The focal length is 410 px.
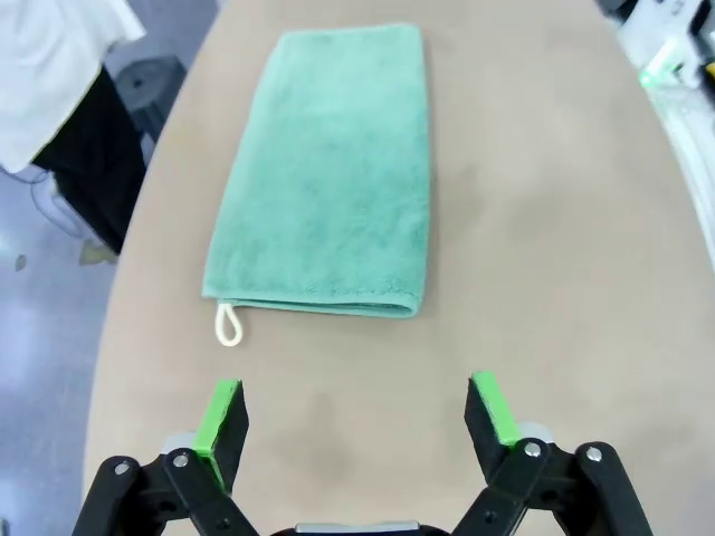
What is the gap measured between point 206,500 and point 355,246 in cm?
25.8

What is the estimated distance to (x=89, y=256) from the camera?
1347mm

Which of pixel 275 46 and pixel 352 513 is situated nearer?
pixel 352 513

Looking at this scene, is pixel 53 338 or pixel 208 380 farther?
pixel 53 338

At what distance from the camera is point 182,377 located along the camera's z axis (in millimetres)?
290

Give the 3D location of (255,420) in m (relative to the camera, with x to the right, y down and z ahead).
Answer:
(-0.074, 0.106, 0.277)

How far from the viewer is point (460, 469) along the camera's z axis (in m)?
0.258

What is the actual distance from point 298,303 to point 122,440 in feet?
0.614

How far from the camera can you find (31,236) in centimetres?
140.1

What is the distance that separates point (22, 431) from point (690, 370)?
1.856 m

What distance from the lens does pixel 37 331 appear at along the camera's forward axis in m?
1.239

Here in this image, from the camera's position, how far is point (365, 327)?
302 millimetres

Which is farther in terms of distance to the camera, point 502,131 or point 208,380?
point 502,131

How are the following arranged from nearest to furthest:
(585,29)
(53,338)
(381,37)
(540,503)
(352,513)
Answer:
1. (540,503)
2. (352,513)
3. (381,37)
4. (585,29)
5. (53,338)

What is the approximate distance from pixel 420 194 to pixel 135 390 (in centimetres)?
28.6

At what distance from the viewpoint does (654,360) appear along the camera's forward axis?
10.98 inches

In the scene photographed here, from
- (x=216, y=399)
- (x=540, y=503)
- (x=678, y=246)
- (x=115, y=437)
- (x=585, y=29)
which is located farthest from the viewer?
(x=585, y=29)

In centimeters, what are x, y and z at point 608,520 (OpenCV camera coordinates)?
(5.4, 5.3, 6.3)

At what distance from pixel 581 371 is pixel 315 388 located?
208 millimetres

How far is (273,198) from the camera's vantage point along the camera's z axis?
346mm

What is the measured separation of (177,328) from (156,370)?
38 millimetres

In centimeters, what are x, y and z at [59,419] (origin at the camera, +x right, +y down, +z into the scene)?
(-106.7, 51.9, 111.3)

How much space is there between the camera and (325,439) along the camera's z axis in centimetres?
27.1
